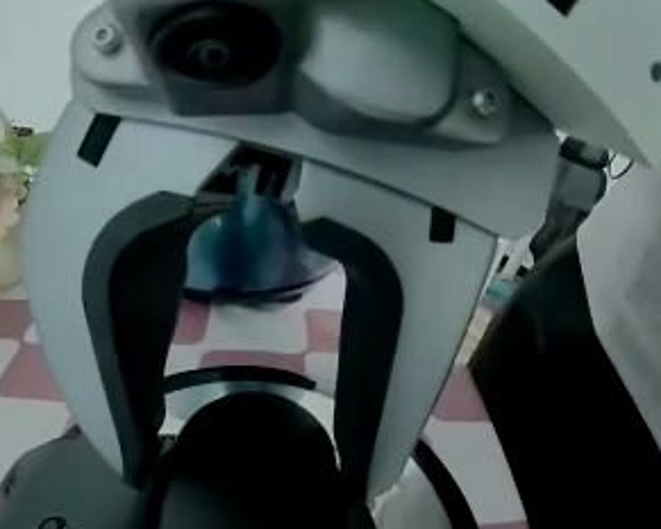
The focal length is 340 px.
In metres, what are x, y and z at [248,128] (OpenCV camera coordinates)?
(-0.019, -0.035, 0.086)

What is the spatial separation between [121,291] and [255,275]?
19.6cm

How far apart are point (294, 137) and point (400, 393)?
79 millimetres

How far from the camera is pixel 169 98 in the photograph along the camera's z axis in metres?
0.077

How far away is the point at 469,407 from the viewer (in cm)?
25.5

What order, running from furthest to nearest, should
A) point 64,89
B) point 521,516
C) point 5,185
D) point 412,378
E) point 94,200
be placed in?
point 64,89 → point 5,185 → point 521,516 → point 412,378 → point 94,200

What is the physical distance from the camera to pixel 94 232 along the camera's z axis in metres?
0.084

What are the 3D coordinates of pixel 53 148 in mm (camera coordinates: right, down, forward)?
(-74, -39, 80)

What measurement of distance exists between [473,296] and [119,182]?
105 millimetres

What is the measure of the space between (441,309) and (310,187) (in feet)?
0.168

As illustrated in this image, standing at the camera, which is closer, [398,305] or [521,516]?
[398,305]

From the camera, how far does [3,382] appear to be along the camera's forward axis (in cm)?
18.0

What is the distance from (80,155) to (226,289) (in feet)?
0.691

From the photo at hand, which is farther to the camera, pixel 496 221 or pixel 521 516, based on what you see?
pixel 521 516

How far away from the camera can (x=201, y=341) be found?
0.261 meters

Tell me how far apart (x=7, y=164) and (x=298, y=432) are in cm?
35.8

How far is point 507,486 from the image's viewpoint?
196 millimetres

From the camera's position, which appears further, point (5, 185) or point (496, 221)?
point (5, 185)

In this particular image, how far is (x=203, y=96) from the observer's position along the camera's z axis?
3.06 inches

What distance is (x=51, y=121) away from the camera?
48.6 centimetres

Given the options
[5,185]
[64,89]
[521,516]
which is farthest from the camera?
[64,89]

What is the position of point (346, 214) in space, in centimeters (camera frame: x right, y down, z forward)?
(0.4, -1.3, 9.5)

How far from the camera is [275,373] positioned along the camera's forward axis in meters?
0.200
